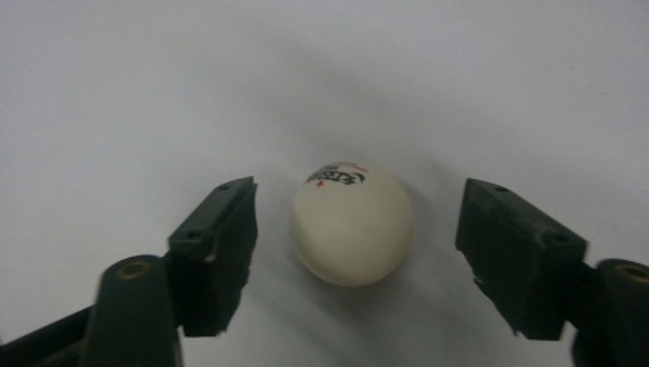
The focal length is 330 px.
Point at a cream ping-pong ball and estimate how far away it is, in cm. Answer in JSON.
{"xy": [352, 217], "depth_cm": 9.2}
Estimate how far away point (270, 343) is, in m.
0.118
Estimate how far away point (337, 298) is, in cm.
12.2
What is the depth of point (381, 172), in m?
0.099
